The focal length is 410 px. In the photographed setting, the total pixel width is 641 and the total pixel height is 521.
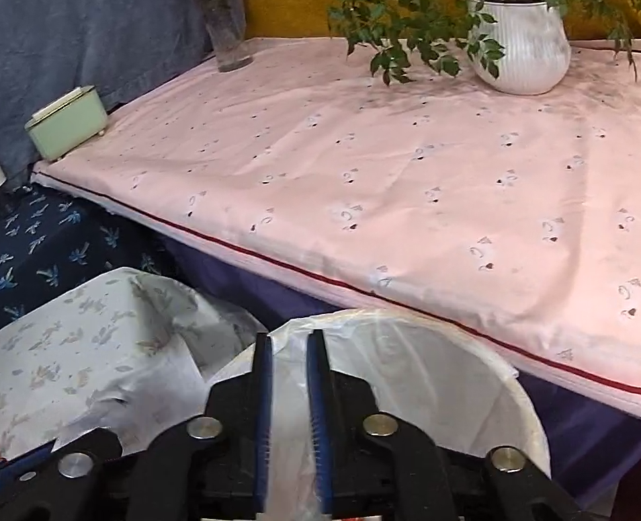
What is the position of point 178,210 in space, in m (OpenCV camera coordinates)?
(-0.166, -0.059, 0.467)

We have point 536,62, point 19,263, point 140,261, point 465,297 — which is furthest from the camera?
point 140,261

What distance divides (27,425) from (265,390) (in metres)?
0.372

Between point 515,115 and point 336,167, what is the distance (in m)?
0.247

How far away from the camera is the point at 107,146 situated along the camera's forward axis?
778 mm

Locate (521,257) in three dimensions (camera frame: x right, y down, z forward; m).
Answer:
(0.157, -0.001, 0.299)

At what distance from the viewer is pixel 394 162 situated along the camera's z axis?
44.9cm

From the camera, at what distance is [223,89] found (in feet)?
2.822

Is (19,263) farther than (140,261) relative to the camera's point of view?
No

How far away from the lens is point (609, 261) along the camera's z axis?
27.0cm

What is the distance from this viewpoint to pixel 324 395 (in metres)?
0.093

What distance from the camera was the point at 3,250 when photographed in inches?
27.62

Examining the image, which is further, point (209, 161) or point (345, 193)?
point (209, 161)

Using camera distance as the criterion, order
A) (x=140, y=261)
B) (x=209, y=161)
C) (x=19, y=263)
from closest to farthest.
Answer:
(x=209, y=161) < (x=19, y=263) < (x=140, y=261)

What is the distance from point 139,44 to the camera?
0.967 m

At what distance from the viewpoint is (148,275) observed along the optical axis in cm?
51.1

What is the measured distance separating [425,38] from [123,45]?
85.5cm

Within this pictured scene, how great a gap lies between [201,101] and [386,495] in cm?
88.3

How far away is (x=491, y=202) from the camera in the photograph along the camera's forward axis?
0.359 metres

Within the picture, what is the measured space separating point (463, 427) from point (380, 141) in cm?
33.8

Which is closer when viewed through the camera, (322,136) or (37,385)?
(37,385)

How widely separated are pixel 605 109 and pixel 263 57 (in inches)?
33.61

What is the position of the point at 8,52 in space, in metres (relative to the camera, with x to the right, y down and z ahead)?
(-0.756, -0.507, 0.710)
